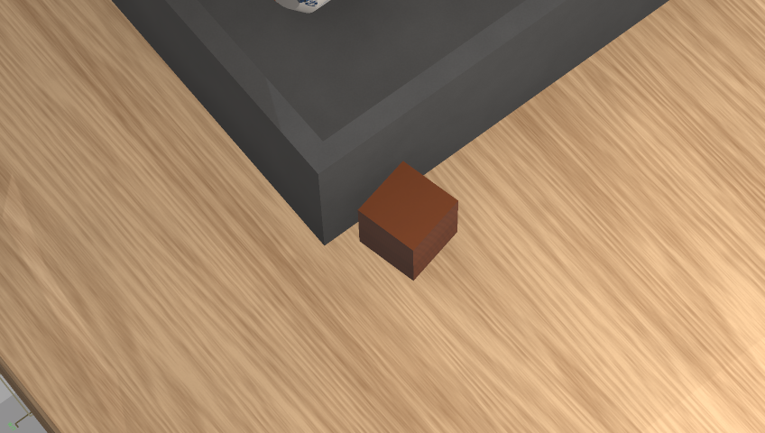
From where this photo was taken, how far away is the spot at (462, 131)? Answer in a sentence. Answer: The spot at (462, 131) sits about 1.104 metres away.
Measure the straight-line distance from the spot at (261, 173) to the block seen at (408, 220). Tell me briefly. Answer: Estimated: 0.090 metres.
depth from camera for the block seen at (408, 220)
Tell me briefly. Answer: About 1.065 metres.
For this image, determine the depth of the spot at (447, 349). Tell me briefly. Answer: Close to 1.072 metres.
